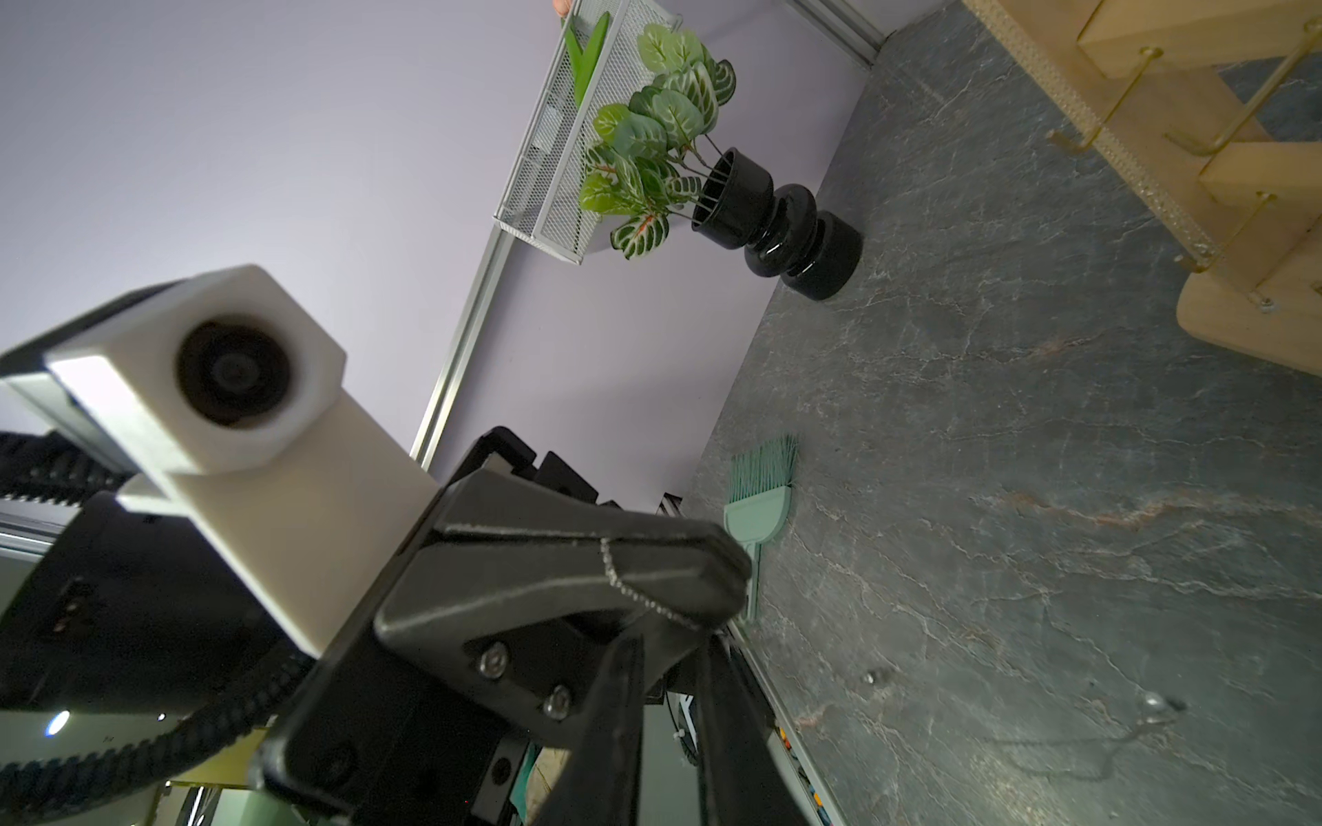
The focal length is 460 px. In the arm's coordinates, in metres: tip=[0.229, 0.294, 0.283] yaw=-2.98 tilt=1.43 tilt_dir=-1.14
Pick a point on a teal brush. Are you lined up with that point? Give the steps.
Teal brush: pixel (763, 500)
Where the gripper would land if lowered vertically: (1268, 793)
Error right in the picture ≈ -0.245 m
Error up in the picture ≈ 0.274 m
Picture right, in the arm's axes = (cos(yaw), sin(yaw)) = (cos(-2.98), sin(-2.98)) = (-0.987, -0.161)
Picture up, in the arm's axes = (-sin(yaw), cos(yaw)) = (0.161, -0.987)
Move = error right * picture right + error up * picture up = -0.245 * (-0.987, -0.161) + 0.274 * (0.161, -0.987) = (0.286, -0.231) m
Goal = tip + move = (0.229, 0.294) + (0.286, -0.231) = (0.515, 0.063) m
Distance to move = sqrt(0.286^2 + (-0.231)^2) = 0.368 m
Lined up (within 0.02 m)? 0.368 >= 0.02, so no
